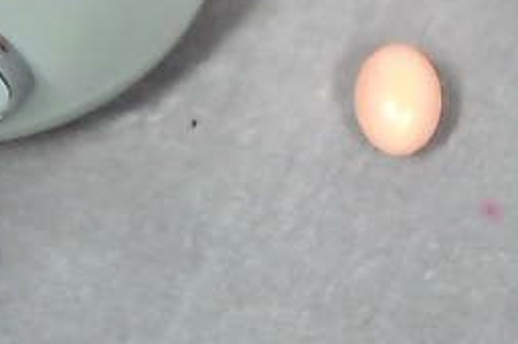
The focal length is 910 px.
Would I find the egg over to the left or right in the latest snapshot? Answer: Right.
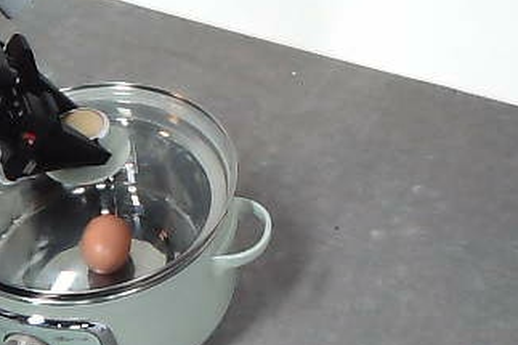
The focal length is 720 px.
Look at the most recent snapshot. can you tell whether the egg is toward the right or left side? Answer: Left.
